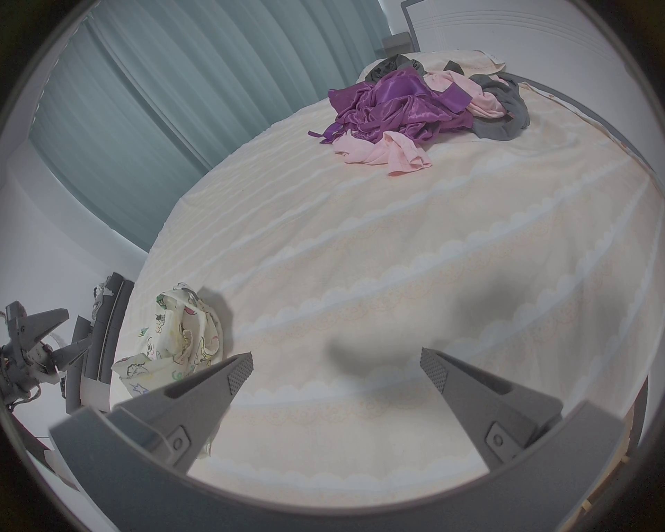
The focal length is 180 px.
The distance from the camera to the point at (180, 312) is 17 cm.
The depth of the point at (227, 131) is 103 cm.
Comparing the point at (289, 249) and the point at (415, 392), the smaller distance from the camera belongs to the point at (415, 392).
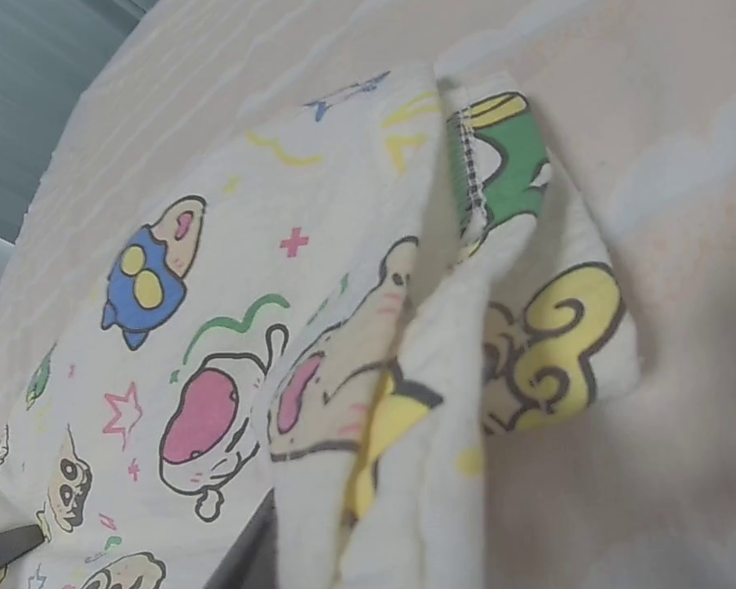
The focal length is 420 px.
The distance from the camera to the point at (35, 519) is 16 cm.
The depth of the point at (30, 354) is 32 cm.
Comparing the point at (594, 249) and the point at (215, 5), the smaller distance from the camera belongs to the point at (594, 249).
